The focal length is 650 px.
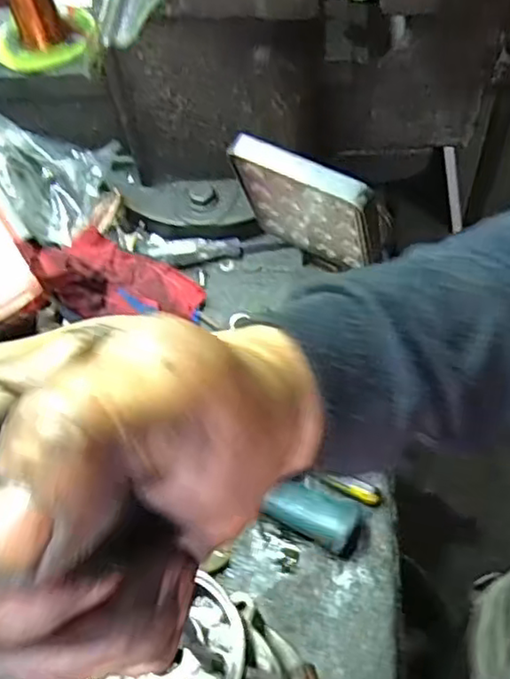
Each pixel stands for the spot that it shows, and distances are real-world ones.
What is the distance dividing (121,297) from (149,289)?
0.131 feet

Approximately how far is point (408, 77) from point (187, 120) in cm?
20.6

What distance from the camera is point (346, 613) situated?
0.483m

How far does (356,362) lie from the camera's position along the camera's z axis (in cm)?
20.7

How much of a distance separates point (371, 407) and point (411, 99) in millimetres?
501

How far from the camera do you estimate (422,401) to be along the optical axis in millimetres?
218

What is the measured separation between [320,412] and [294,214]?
0.291 metres

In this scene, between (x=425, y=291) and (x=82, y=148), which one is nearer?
(x=425, y=291)

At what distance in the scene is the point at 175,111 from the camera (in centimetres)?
63.5

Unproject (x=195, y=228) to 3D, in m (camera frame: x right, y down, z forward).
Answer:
(-0.059, -0.106, 0.669)

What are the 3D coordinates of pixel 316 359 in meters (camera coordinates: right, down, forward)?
(0.019, 0.007, 0.201)

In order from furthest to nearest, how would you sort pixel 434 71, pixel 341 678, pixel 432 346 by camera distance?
pixel 434 71
pixel 341 678
pixel 432 346

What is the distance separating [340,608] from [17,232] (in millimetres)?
409

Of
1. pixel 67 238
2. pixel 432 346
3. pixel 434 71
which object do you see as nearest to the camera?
pixel 432 346

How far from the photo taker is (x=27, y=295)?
1.842 feet

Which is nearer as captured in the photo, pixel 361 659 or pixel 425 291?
pixel 425 291

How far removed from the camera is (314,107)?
2.074 ft

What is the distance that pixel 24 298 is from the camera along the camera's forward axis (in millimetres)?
561

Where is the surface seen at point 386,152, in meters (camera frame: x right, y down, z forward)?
(0.134, -0.185, 0.685)

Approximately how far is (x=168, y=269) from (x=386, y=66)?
267 millimetres

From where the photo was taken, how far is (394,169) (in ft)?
2.315

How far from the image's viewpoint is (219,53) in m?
0.576

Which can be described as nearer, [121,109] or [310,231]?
[310,231]
